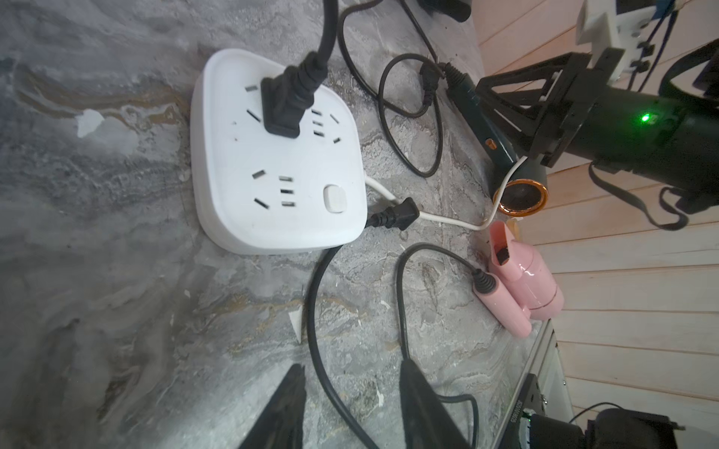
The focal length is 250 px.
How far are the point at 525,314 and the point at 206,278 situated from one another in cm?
40.0

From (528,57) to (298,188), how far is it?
628 mm

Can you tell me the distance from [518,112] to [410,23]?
0.179m

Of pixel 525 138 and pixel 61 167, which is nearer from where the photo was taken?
pixel 61 167

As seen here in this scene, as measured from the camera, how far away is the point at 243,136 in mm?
117

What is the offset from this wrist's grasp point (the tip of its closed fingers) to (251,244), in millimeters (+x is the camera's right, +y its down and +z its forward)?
(-46, -44, 18)

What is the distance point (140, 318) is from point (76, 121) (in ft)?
0.261

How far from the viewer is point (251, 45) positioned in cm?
16.2

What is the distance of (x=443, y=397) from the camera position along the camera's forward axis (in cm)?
23.6

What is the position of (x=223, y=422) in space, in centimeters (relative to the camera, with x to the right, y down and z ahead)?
(-6.1, 8.5, 11.9)

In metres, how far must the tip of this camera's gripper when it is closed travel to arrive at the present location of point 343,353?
0.082

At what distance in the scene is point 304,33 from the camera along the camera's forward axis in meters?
0.195

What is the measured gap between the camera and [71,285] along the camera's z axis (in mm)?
94

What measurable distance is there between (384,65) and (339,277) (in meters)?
0.217

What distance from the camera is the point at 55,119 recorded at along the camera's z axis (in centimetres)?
9.8

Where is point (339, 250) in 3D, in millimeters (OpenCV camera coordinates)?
(-10, 14, 184)

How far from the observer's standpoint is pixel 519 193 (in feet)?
1.328

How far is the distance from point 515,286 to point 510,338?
0.102 meters

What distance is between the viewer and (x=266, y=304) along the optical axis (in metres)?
0.142

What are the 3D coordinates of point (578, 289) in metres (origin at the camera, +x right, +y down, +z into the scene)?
(0.473, 0.118, 0.527)

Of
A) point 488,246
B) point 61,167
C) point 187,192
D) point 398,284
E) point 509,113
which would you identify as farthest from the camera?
point 488,246

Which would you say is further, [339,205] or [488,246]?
[488,246]

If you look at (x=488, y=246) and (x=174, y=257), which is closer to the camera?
(x=174, y=257)

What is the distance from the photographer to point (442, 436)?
61mm

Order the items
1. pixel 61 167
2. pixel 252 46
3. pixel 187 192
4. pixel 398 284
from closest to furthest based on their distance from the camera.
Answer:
pixel 61 167 → pixel 187 192 → pixel 252 46 → pixel 398 284

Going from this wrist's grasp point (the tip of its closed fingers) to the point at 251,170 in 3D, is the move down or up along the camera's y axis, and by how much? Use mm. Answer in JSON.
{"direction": "up", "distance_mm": 76}

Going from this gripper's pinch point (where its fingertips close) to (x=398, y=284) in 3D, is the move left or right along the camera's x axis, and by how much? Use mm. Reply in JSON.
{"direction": "right", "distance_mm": 38}
